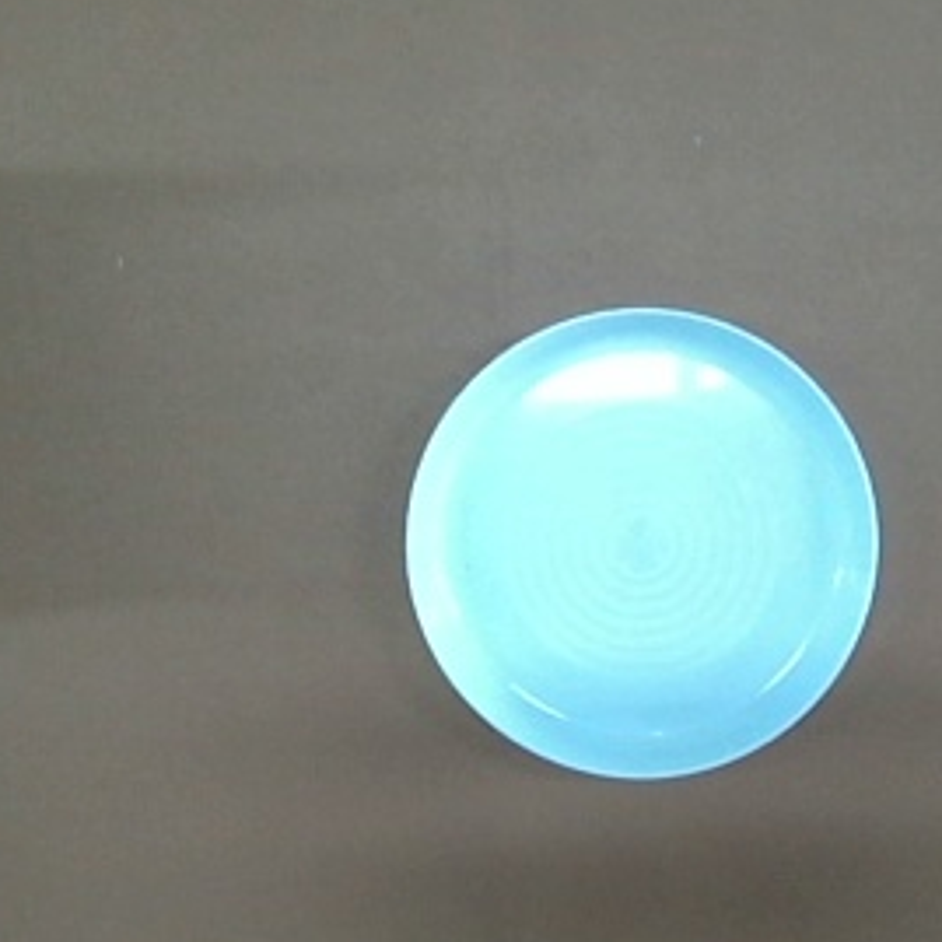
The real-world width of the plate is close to 18 centimetres.
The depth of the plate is 55 centimetres.
